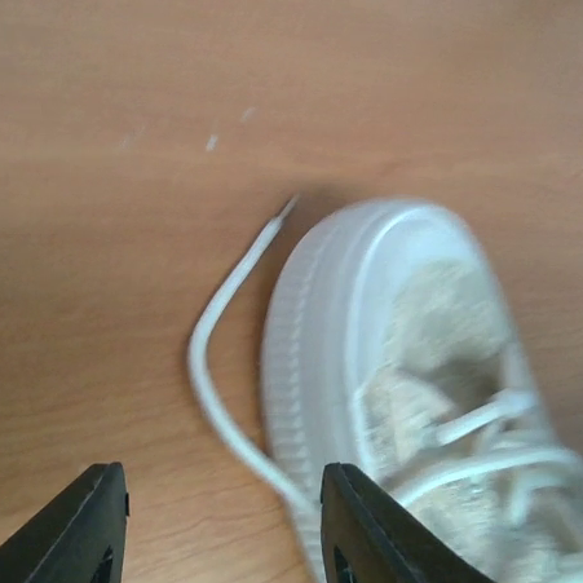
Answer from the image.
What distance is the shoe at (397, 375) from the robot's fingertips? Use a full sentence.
The shoe at (397, 375) is located 3.4 inches from the end effector's fingertips.
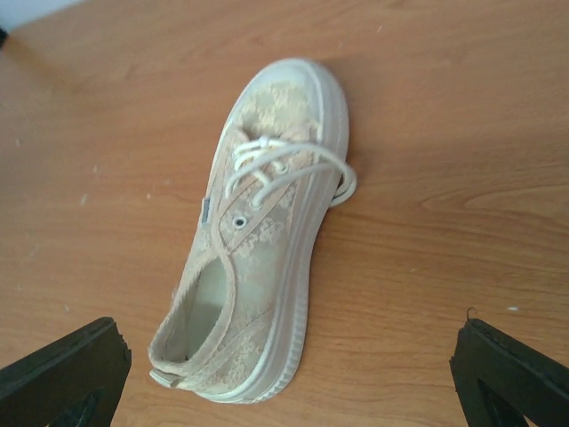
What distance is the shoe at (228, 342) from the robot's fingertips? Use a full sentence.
The shoe at (228, 342) is located 3.9 inches from the end effector's fingertips.
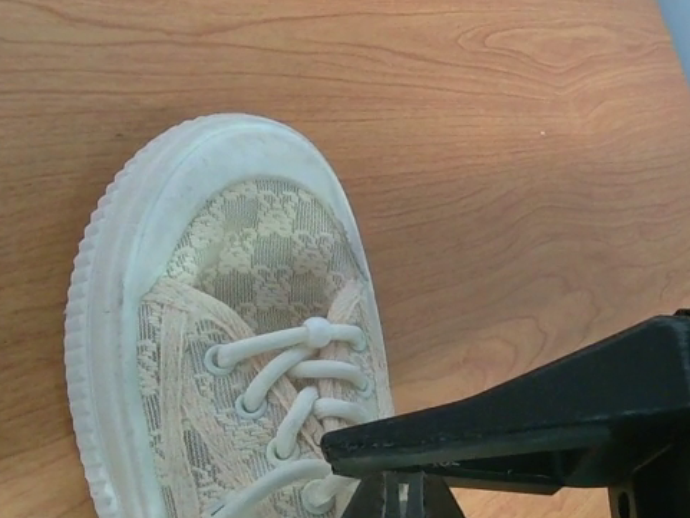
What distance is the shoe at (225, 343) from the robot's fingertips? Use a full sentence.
The shoe at (225, 343) is located 3.4 inches from the end effector's fingertips.
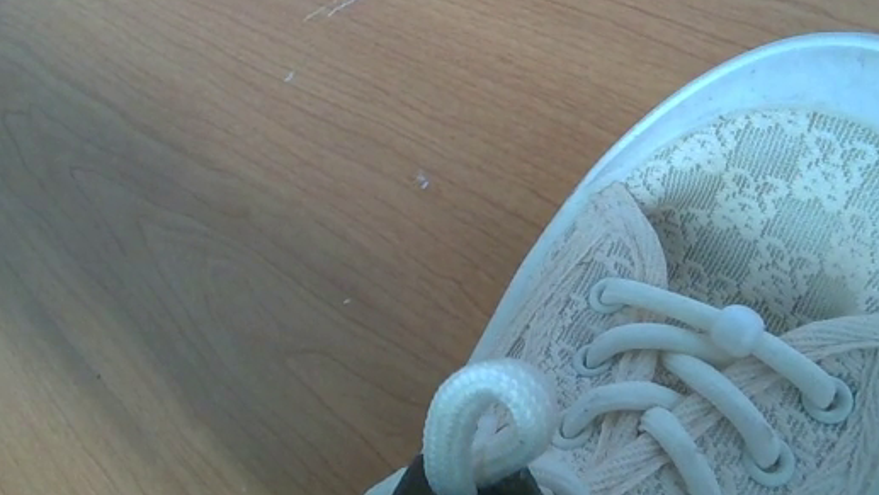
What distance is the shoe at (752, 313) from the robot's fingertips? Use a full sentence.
The shoe at (752, 313) is located 2.6 inches from the end effector's fingertips.
